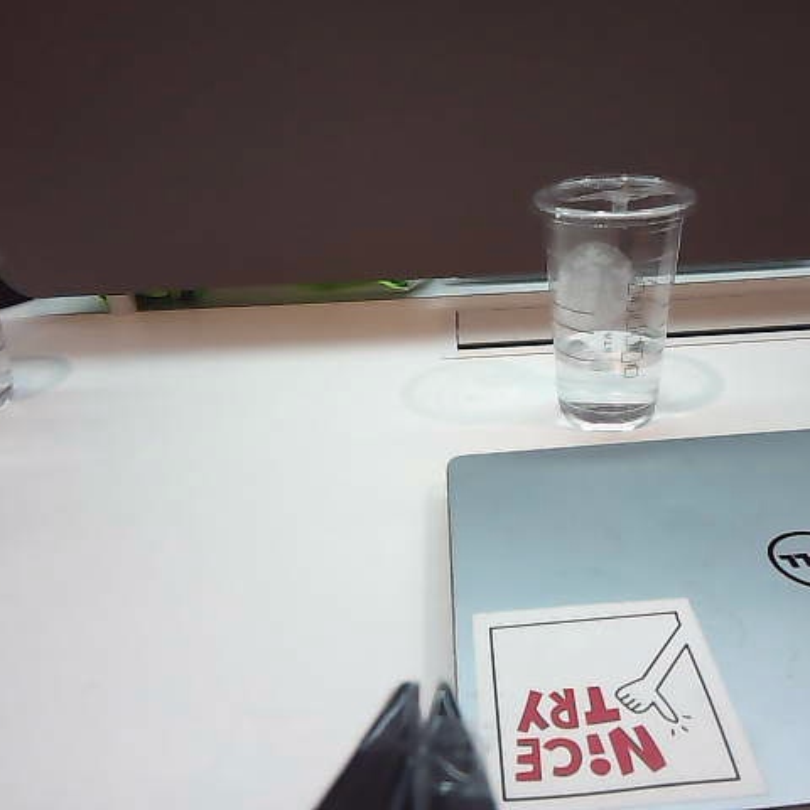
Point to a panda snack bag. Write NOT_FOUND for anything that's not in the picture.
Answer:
NOT_FOUND
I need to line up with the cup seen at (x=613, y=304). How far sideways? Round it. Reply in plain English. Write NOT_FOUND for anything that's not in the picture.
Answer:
The left-right offset of the cup seen at (x=613, y=304) with respect to the end effector is 7 centimetres right.
